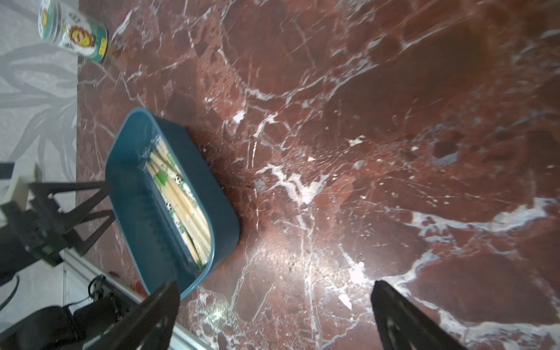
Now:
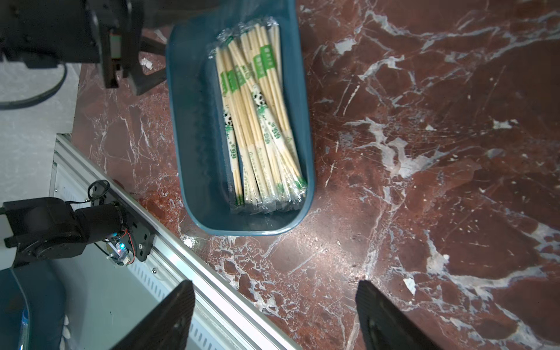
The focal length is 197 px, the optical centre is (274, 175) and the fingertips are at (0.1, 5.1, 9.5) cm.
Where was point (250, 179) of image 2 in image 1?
[196, 242]
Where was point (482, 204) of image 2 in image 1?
[368, 209]
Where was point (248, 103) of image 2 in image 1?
[175, 186]
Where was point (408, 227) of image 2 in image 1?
[325, 245]
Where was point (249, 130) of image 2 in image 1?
[182, 204]
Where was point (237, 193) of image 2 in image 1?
[195, 260]
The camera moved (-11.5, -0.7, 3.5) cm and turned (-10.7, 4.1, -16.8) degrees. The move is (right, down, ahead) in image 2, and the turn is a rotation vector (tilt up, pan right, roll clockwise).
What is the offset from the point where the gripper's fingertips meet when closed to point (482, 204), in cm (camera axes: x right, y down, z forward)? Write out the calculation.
Match in image 1: (368, 209)
Lens distortion: small
Without the rotation = (368, 209) rotated by (10.7, -4.1, 16.8) degrees = (342, 194)
Parallax in x = 342 − 482 = -140 px
Pixels from centre = 342 − 274 = 68 px
Depth = (focal length × move right − pixels from centre × move ahead) / parallax = (197 × (-11.5) − 68 × 3.5) / (-140) = (-2265.5 − 238) / (-140) = -2503.5 / (-140) = 17.9 cm
Right of the camera ≈ 19.0 cm
Down from the camera ≈ 2.5 cm
From the fingertips = (right, down, depth) − fingertips = (19.0, 2.5, 17.9) − (0.1, 5.1, 9.5) = (18.9, -2.6, 8.4) cm
Is that point where the fingertips would close? no
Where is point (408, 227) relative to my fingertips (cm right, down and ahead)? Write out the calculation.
Match in image 1: (325, 245)
Lens distortion: small
Without the rotation = (325, 245) rotated by (10.7, -4.1, 16.8) degrees = (292, 214)
Parallax in x = 292 − 408 = -116 px
Pixels from centre = 292 − 274 = 18 px
Depth = (focal length × move right − pixels from centre × move ahead) / parallax = (197 × (-11.5) − 18 × 3.5) / (-116) = (-2265.5 − 63) / (-116) = -2328.5 / (-116) = 20.1 cm
Right of the camera ≈ 13.7 cm
Down from the camera ≈ 4.9 cm
From the fingertips = (right, down, depth) − fingertips = (13.7, 4.9, 20.1) − (0.1, 5.1, 9.5) = (13.6, -0.2, 10.6) cm
Is that point where the fingertips would close? no
